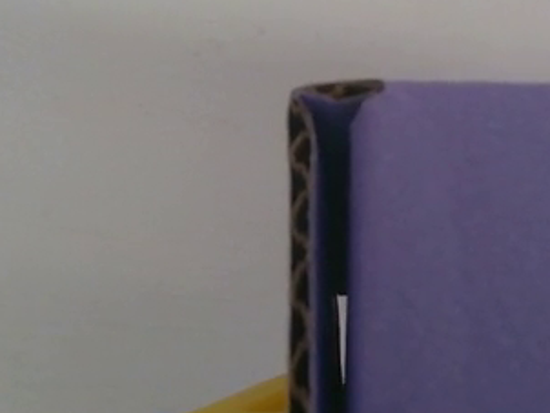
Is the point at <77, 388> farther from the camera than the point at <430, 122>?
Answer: Yes.
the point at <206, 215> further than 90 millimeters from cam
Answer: Yes.
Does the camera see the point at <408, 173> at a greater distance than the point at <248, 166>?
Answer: No.
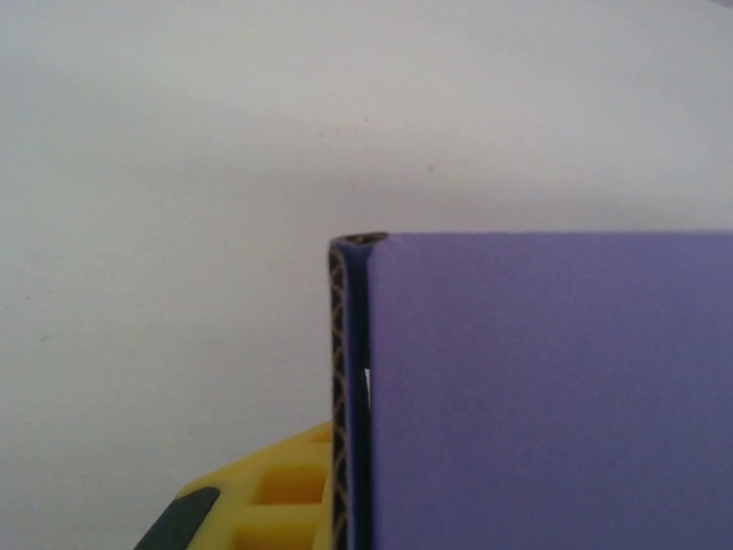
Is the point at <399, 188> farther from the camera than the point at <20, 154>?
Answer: Yes.
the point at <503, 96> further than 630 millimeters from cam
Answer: No.
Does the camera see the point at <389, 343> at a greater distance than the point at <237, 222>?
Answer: No.
